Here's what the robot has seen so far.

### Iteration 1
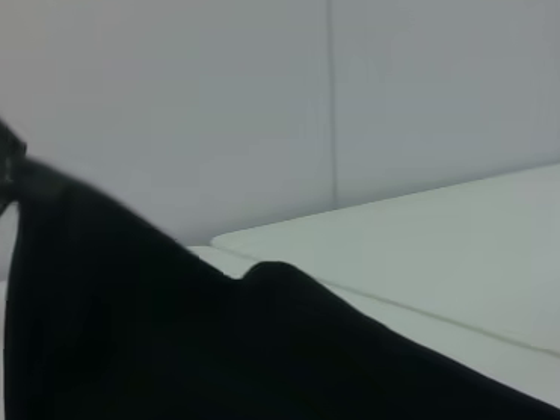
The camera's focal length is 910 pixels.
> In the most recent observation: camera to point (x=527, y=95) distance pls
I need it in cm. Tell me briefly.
Depth: 116.3 centimeters.

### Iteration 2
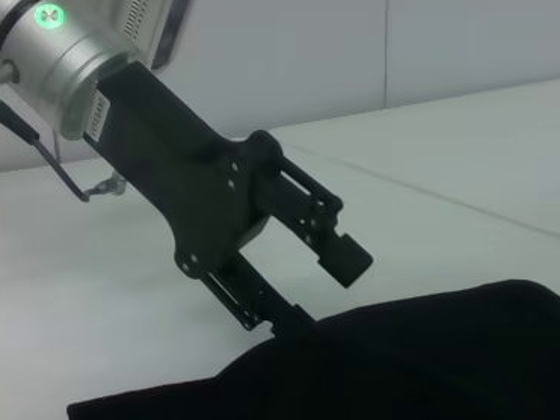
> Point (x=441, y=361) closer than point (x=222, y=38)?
Yes.
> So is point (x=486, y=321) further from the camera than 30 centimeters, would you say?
Yes.
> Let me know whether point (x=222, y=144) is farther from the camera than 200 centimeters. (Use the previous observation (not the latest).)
No.
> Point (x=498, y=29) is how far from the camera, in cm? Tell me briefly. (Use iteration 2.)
113.5 centimeters, roughly.
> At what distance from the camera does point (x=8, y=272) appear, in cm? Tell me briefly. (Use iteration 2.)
Roughly 60.2 centimeters from the viewpoint.
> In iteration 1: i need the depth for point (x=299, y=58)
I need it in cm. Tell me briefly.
95.0 centimeters or so.
